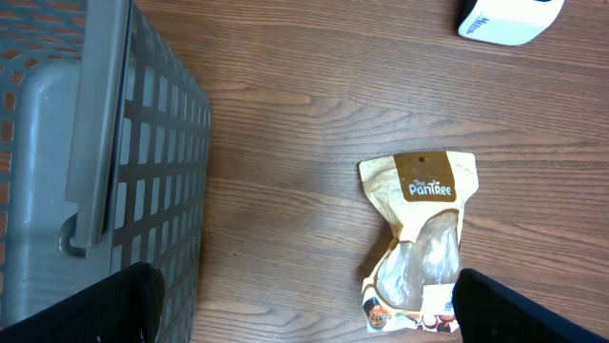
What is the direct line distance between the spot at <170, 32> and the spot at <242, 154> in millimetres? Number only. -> 189
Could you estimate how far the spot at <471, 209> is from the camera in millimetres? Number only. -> 407
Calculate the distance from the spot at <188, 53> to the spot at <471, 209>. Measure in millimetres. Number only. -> 429
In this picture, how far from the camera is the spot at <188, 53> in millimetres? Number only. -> 411
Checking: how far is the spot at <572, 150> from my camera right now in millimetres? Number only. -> 401
